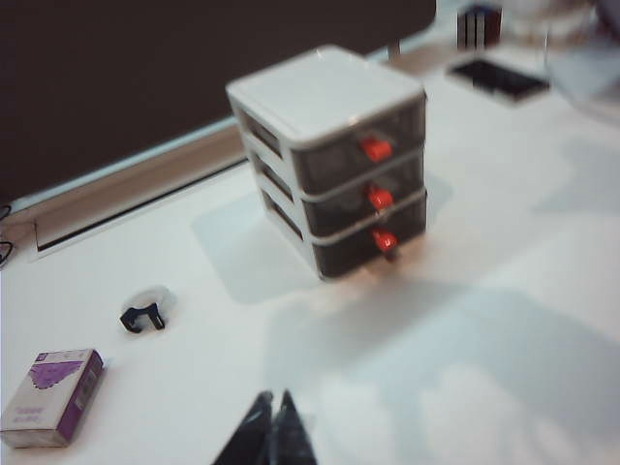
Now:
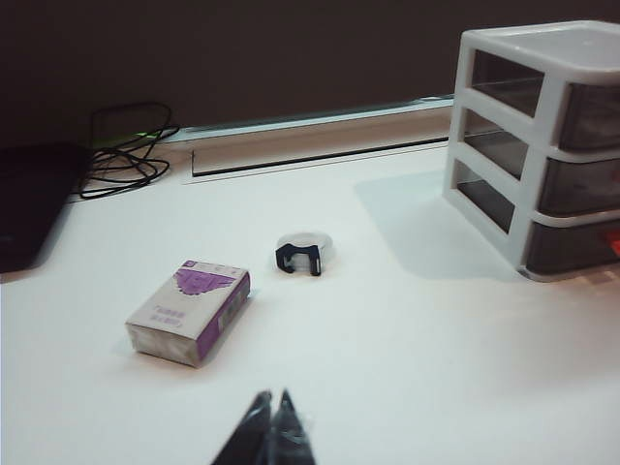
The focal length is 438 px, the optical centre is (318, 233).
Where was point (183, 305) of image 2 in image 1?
[40, 400]
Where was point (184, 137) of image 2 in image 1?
[23, 205]
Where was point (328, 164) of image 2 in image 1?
[168, 203]
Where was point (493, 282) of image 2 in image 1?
[301, 292]
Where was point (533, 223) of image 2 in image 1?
[312, 244]
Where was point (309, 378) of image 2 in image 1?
[160, 425]
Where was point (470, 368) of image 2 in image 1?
[280, 376]
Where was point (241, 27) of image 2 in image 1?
[45, 92]
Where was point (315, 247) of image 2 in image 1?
[153, 305]
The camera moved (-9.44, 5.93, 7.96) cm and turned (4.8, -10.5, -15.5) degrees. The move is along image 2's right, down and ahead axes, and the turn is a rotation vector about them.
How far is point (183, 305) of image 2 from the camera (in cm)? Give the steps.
In image 1: (40, 400)
Lens distortion: small
Corrected for the turn = (40, 400) rotated by (-4.8, 10.5, 15.5) degrees = (100, 359)
Shift in x = 100 - 183 = -83 px
Pixels from centre = 100 - 318 = -218 px
Depth = (focal length * move right - pixels from centre * move ahead) / shift = (438 * (-9.44) - (-218) * 7.96) / (-83) = (-4134.72 - (-1735.28)) / (-83) = -2399.44 / (-83) = 28.9 cm
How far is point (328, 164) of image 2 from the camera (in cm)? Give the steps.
In image 1: (168, 203)
Lens distortion: small
Corrected for the turn = (168, 203) rotated by (-4.8, 10.5, 15.5) degrees = (261, 213)
Shift in x = 261 - 328 = -67 px
Pixels from centre = 261 - 318 = -57 px
Depth = (focal length * move right - pixels from centre * move ahead) / shift = (438 * (-9.44) - (-57) * 7.96) / (-67) = (-4134.72 - (-453.72)) / (-67) = -3681 / (-67) = 54.9 cm
